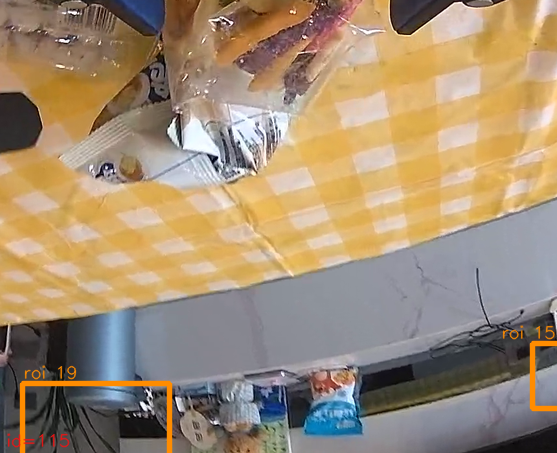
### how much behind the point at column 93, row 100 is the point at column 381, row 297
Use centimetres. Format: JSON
{"answer_cm": 122.8}

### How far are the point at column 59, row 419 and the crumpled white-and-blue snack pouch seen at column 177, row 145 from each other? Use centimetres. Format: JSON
{"answer_cm": 203.2}

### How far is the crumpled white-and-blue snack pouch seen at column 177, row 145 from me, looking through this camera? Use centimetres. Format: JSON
{"answer_cm": 18.8}

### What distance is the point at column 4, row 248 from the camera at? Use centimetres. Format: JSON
{"answer_cm": 41.0}

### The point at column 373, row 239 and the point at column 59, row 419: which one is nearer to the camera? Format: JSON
{"answer": "point at column 373, row 239"}

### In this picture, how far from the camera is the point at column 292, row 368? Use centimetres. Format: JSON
{"answer_cm": 155.3}

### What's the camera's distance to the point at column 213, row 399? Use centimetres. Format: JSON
{"answer_cm": 167.3}

